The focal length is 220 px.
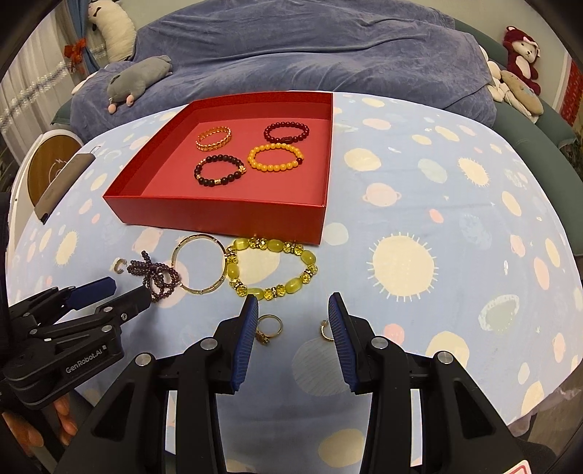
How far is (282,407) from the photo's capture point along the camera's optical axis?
13.0 cm

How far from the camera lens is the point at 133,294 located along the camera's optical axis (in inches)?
5.32

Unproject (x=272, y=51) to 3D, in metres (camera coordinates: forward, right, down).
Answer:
(0.849, -0.106, -1.003)

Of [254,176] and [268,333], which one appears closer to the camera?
[268,333]

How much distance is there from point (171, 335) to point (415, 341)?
7.80 inches

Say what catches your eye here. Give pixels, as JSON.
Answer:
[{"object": "ring", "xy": [270, 328]}]

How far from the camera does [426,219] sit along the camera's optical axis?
0.209m

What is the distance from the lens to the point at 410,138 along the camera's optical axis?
293mm

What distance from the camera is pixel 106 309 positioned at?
4.08 inches

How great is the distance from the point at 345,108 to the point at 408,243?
28.6 cm

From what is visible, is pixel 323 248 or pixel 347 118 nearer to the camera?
pixel 323 248

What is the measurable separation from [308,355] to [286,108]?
0.339 m

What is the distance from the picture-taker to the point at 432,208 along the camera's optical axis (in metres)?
0.217

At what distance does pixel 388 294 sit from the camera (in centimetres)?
17.1

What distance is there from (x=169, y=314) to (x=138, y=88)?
1.179 meters

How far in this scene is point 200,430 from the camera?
4.0 centimetres

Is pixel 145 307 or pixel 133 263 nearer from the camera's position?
pixel 145 307

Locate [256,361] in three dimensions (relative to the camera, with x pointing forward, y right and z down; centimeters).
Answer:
(14.9, -2.7, 8.5)
